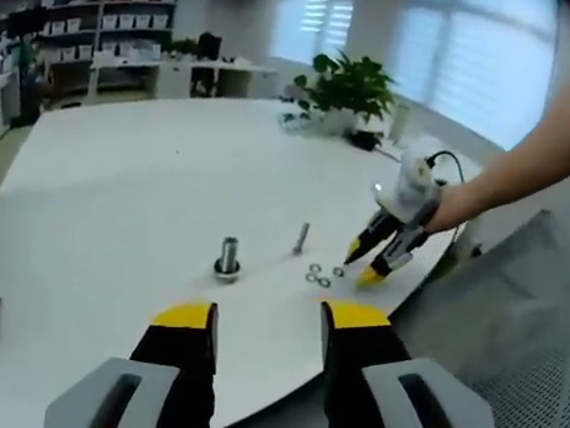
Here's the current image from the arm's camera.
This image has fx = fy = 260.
(1) Checking: how far is the surface at [84, 143] from the surface at [289, 325]? No need to be exact.
Solution: 71 cm.
(2) If I'm looking through this camera, how far away is the surface at [173, 12]? No need to be exact.
Solution: 358 cm.
(3) Give me the range from the camera to the surface at [84, 143]. No need to be exact.
Solution: 56 cm.
(4) Compare the depth of the surface at [410, 263] and the surface at [482, 164]. Which is farther?
Solution: The surface at [482, 164].
(5) Please report the distance between the lens and the surface at [183, 226]. No need to be exact.
Solution: 42 cm.
(6) Work out how far the surface at [289, 325] is from the camera's viewpoint. No need to be exact.
Solution: 32 cm.
(7) what is distance of the surface at [237, 305] to the camera
No need to be exact.
Solution: 33 cm.
